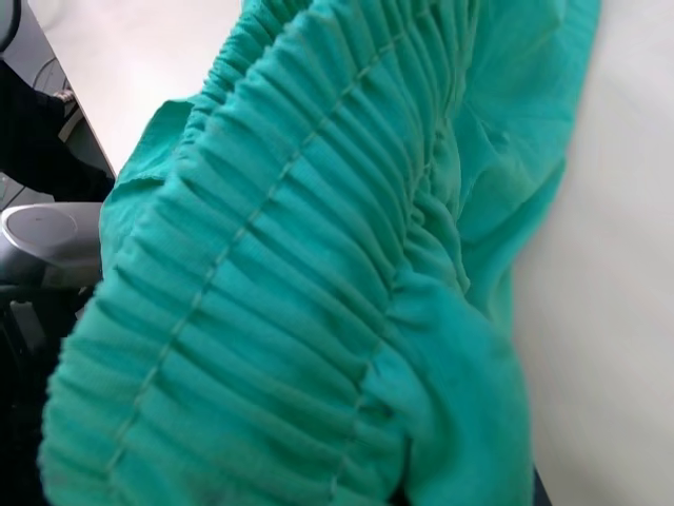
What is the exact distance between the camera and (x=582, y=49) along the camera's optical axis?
0.608 feet

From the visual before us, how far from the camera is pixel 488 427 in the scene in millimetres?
117

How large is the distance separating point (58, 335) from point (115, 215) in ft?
0.616

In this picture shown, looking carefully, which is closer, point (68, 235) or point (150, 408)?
point (150, 408)

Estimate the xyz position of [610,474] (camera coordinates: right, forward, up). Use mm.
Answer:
(99, 147, -79)

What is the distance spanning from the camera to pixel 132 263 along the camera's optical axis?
0.378 ft

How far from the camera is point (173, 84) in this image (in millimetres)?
234

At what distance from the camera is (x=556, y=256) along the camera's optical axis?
173 mm

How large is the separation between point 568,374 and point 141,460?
15.0cm

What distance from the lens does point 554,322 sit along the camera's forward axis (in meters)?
0.165

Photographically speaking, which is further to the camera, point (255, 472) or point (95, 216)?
point (95, 216)

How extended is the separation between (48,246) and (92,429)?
329mm

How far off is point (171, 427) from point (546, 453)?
131 mm

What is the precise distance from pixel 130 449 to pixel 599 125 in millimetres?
220

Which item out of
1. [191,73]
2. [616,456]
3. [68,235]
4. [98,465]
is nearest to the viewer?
[98,465]

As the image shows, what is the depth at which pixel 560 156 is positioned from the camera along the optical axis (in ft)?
0.565

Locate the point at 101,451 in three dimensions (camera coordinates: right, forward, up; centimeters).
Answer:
(-6.0, 10.7, -5.1)

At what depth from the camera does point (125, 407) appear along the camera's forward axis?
0.361 feet

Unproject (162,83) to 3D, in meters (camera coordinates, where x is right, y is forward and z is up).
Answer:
(-0.098, 0.235, 0.098)

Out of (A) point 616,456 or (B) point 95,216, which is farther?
(B) point 95,216

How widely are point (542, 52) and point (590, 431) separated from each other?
0.517ft

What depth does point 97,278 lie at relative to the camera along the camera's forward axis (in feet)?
1.341

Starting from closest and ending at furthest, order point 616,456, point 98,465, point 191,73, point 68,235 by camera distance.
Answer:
point 98,465 < point 616,456 < point 191,73 < point 68,235
